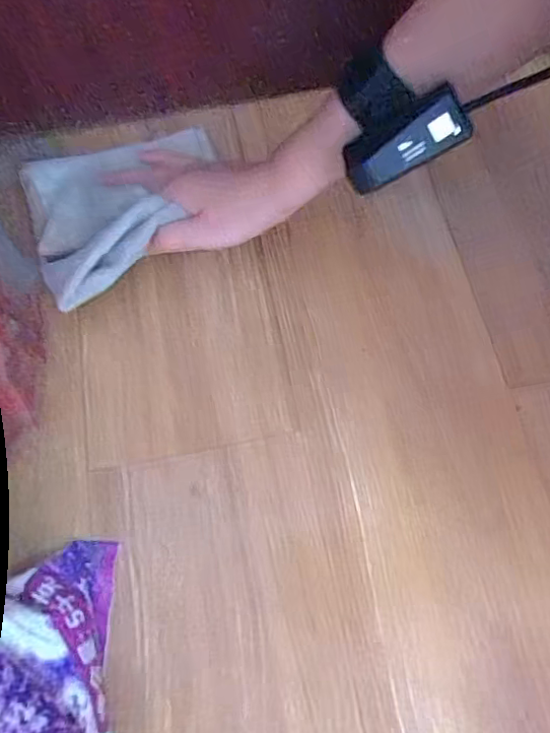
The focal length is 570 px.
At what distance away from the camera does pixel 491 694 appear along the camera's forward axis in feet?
1.077

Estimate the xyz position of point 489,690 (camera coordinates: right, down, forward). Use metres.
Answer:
(0.125, 0.188, 0.329)

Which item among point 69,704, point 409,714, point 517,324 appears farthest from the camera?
point 517,324

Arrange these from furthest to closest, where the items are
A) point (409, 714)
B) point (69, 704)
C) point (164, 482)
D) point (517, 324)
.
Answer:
point (517, 324) > point (164, 482) > point (409, 714) > point (69, 704)

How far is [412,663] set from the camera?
337mm

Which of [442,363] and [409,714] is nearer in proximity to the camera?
[409,714]

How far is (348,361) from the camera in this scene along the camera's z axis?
1.363ft

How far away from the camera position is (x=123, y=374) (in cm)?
41.2

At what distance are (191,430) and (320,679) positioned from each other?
0.175 m

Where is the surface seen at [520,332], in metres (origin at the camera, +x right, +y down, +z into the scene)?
(0.180, -0.025, 0.417)

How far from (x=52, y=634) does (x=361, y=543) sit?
18.9 centimetres

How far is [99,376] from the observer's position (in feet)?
1.345

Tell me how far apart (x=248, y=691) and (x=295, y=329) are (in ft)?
0.795

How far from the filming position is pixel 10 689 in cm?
27.5

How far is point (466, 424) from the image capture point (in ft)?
1.280

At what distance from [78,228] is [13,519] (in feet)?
0.696

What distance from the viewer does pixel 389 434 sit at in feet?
1.282

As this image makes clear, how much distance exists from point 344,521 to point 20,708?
0.673 feet

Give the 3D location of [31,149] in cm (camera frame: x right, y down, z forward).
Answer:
(-21.6, -19.2, 50.3)

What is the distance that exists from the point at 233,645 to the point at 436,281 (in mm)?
297

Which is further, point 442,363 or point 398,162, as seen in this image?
point 442,363

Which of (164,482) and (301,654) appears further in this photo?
(164,482)

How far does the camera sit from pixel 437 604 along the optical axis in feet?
1.138
